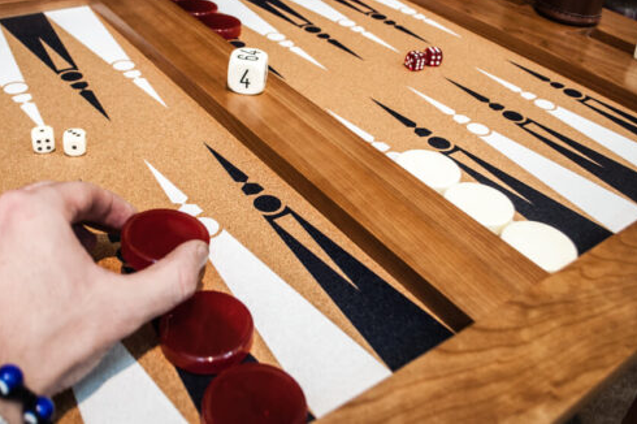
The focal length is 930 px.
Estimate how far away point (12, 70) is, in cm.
68.2
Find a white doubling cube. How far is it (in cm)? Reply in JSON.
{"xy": [247, 70], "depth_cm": 63.9}
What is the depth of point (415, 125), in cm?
67.4
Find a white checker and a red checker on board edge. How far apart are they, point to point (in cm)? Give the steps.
White checker: pixel (541, 243), depth ≈ 55.0 cm
Red checker on board edge: pixel (207, 333), depth ≈ 46.6 cm
Offset in the image plane ≈ 19.5 cm
Depth offset = 55.0 − 46.6 = 8.4 cm
Distance = √(offset in the image plane² + depth offset²) = √(19.5² + 8.4²) = 21.2 cm
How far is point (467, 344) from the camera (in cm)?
46.2
